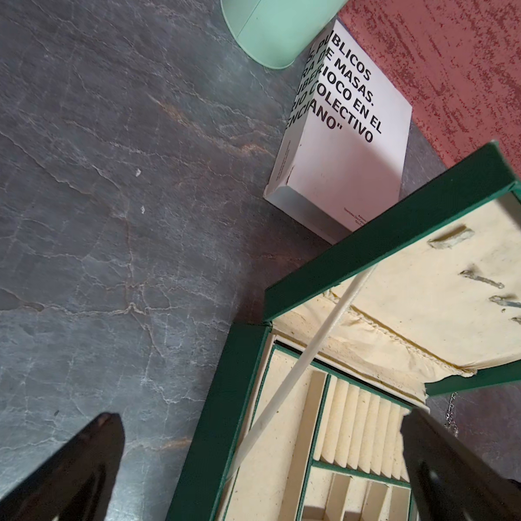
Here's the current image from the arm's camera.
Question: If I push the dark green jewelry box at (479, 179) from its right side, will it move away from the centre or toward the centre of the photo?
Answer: toward the centre

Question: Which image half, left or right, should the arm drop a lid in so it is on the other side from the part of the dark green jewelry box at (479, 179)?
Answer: left

